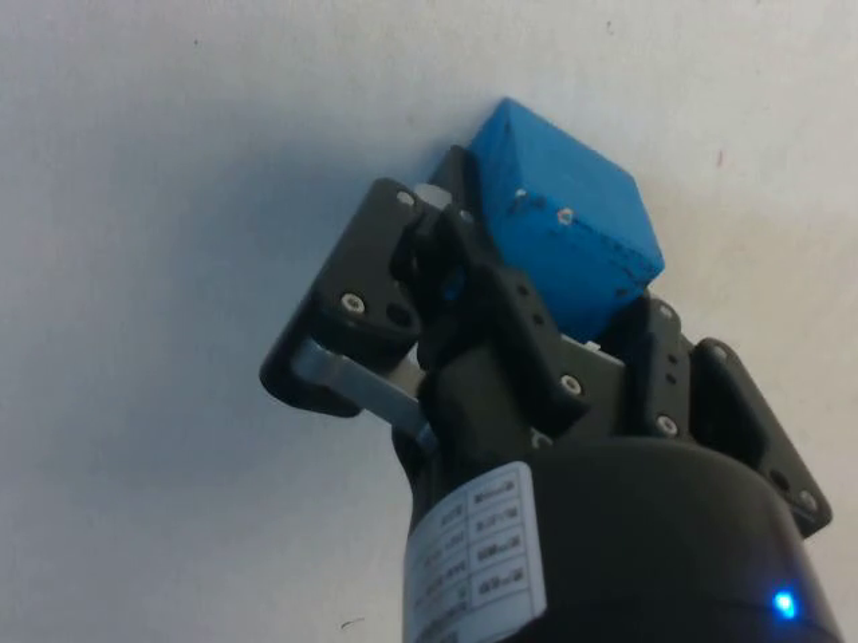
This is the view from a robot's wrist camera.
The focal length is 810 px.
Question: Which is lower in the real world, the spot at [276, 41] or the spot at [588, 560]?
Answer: The spot at [276, 41] is lower.

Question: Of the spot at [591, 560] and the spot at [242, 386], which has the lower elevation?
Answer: It's the spot at [242, 386].

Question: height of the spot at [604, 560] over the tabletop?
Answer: Its height is 6.6 inches.

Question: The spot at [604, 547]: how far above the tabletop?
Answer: Its height is 6.5 inches.

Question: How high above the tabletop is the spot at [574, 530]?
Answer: It's 6.4 inches up.

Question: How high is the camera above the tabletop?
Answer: The camera is at 8.8 inches.

